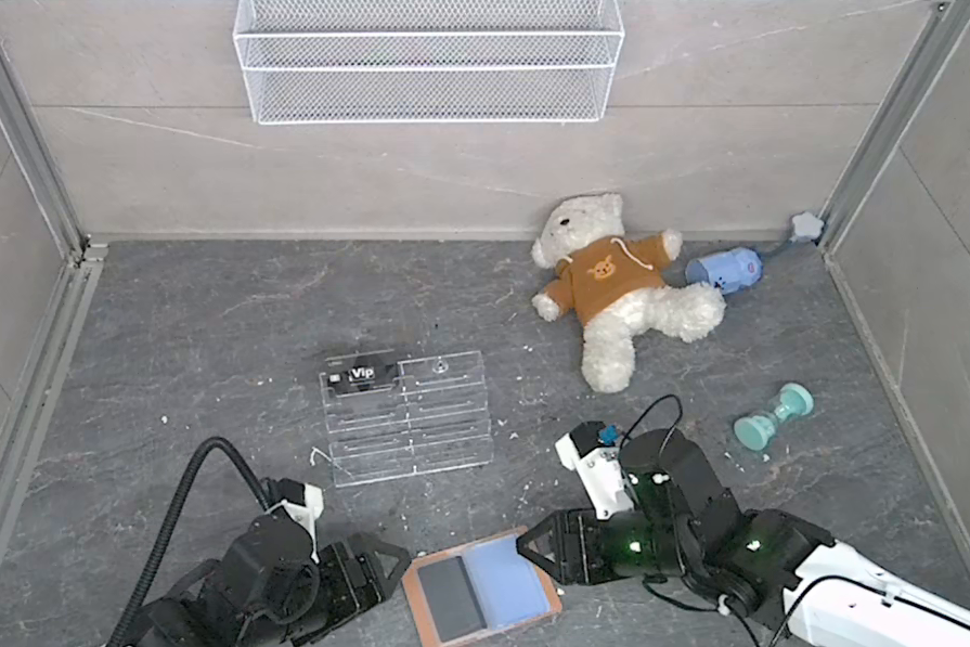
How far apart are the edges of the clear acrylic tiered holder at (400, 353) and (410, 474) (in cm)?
15.1
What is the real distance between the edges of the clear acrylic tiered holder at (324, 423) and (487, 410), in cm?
20.5
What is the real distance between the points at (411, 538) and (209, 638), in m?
0.352
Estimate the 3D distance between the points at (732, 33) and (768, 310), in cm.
39.6
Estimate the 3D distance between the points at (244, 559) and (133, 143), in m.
0.720
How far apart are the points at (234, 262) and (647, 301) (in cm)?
60.8
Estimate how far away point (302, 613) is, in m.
0.648
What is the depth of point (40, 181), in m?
1.136
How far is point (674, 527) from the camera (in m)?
0.630
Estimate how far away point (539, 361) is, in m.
1.090
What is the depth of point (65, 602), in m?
0.879
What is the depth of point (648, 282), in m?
1.062
